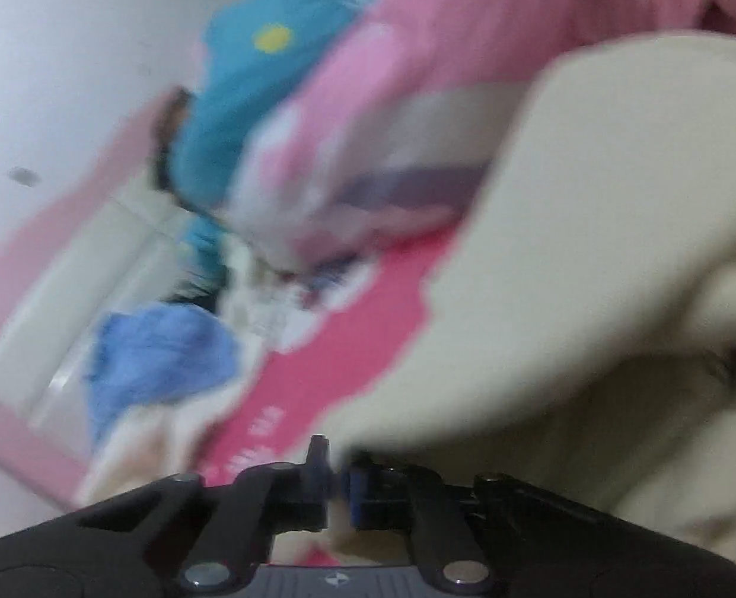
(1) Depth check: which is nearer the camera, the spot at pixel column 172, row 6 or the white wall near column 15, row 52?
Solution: white wall near column 15, row 52
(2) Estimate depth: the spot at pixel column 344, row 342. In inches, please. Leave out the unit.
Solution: 16.5
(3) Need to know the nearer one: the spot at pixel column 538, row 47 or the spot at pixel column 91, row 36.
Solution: spot at pixel column 538, row 47
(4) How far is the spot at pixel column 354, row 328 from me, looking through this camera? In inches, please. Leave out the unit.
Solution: 16.7
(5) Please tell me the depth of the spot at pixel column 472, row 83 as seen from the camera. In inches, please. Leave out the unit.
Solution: 12.0
